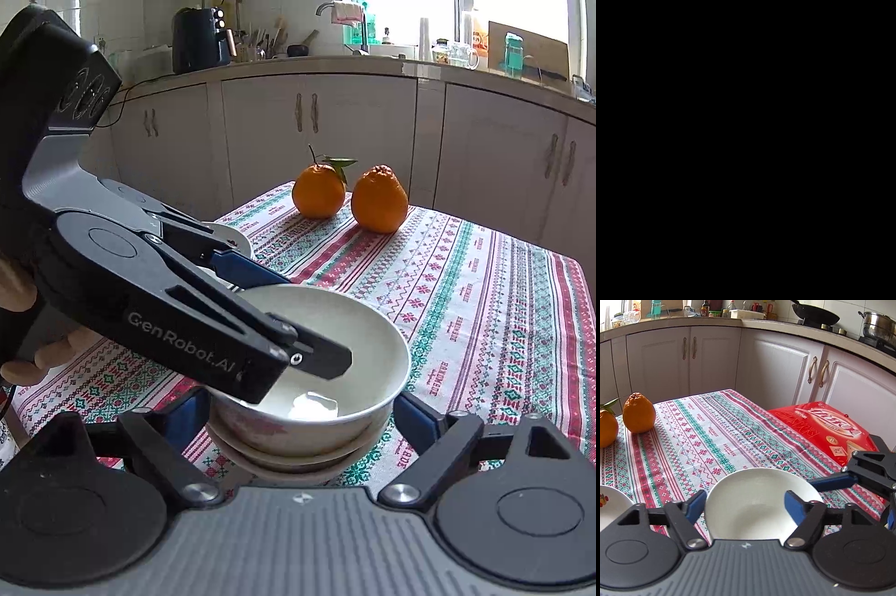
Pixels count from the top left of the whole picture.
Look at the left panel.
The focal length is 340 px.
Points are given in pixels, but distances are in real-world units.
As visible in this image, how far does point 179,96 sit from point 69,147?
4.829 feet

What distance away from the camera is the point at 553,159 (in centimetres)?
73.8

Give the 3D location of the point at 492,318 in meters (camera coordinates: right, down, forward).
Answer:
(0.207, 0.020, 0.322)

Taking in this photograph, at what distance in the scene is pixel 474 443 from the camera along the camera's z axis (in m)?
0.078

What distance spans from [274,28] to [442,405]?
1.761 metres

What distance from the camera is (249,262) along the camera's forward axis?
202mm

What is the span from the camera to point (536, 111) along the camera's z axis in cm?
69.1

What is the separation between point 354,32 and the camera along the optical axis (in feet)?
3.873

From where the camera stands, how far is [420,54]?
1.080 metres

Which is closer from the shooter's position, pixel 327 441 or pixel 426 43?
pixel 327 441

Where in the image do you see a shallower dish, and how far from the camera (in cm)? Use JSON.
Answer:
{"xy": [295, 458], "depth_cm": 13.3}

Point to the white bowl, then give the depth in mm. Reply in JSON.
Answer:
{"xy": [351, 331], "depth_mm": 188}

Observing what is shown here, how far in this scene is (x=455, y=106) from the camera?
32.28 inches

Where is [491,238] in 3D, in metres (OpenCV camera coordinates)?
(0.302, -0.095, 0.468)

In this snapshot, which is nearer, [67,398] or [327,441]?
[327,441]

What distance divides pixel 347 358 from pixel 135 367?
0.220m

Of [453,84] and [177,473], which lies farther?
[453,84]

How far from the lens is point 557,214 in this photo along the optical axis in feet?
2.670

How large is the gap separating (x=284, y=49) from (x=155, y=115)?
2.309ft
